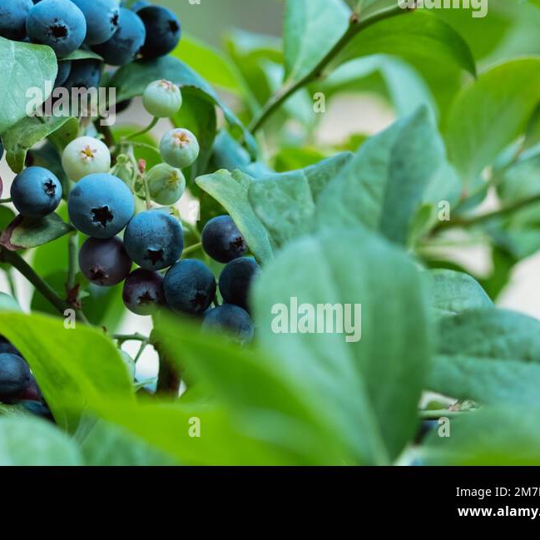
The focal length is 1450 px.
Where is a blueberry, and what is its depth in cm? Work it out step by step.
Location: (100, 205)
Edge pixels: (67, 210), (134, 200)
Apparent size = √((134 − 67)² + (210 − 200)²) = 68 px
Physical size ≈ 1.5 cm
Depth = focal length × physical size / apparent size = 1450 × 1.5 / 68 = 32.0 cm
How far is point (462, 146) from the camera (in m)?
0.458
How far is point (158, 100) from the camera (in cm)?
34.4
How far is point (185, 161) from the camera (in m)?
0.344
